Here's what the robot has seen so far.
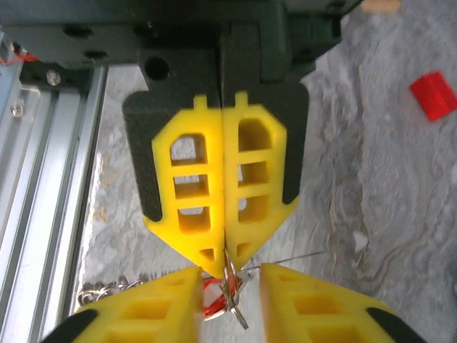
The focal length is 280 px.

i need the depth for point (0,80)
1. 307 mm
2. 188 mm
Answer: 1
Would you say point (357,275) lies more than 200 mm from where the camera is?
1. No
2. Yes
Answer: 2
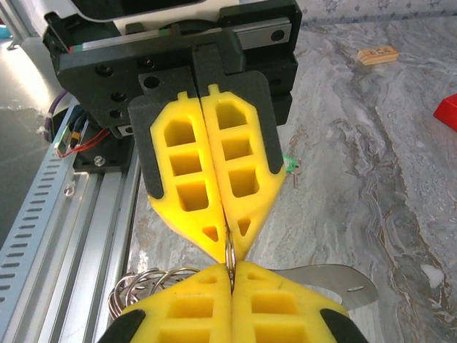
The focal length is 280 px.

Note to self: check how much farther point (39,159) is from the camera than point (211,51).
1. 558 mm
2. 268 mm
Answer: 2
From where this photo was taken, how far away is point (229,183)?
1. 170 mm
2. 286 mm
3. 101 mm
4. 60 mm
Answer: 3
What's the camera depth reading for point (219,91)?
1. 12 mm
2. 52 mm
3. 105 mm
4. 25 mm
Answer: 3
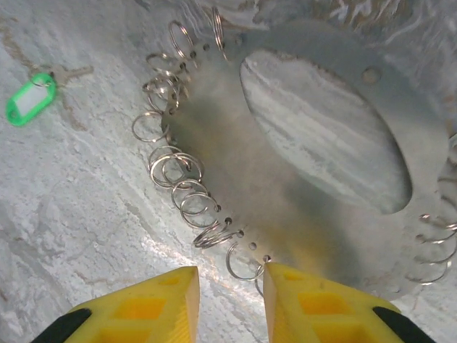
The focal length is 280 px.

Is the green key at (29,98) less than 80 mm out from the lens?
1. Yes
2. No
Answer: 2
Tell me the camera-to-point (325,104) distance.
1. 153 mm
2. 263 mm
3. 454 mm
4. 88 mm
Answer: 1
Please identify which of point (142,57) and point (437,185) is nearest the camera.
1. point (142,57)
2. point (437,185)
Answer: 2
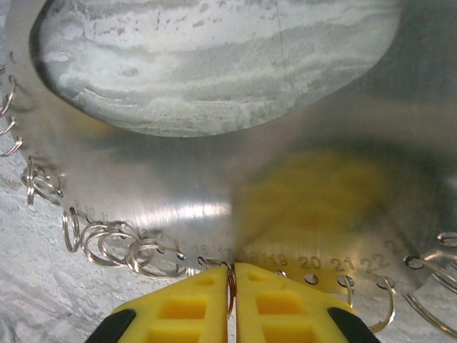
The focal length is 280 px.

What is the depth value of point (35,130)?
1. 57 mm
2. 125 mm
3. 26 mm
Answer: 2
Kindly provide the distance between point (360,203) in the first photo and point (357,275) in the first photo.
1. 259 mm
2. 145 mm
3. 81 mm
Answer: 3
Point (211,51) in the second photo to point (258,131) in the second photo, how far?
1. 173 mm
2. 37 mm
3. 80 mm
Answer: 2
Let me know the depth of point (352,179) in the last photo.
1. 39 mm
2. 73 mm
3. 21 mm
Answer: 2
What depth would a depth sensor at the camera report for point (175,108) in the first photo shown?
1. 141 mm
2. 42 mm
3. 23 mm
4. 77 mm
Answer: 4
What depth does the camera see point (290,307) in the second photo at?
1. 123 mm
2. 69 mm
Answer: 2
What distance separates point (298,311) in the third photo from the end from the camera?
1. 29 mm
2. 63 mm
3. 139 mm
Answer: 2
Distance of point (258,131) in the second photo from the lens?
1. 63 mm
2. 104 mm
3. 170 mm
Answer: 2
